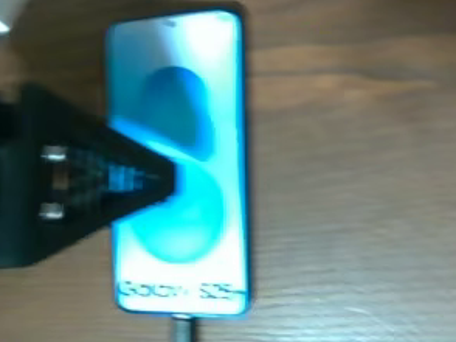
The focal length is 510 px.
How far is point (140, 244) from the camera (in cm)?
27.7
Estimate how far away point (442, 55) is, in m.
0.229
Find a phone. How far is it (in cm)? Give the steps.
Pixel: (177, 109)
Edges: (174, 14), (184, 312)
Apparent size = √((184 − 174)² + (312 − 14)²) = 298 px
Real size ≈ 15.8 cm
Depth = focal length × real size ÷ apparent size = 510 × 15.8 ÷ 298 = 27.0 cm
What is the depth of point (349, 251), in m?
0.246
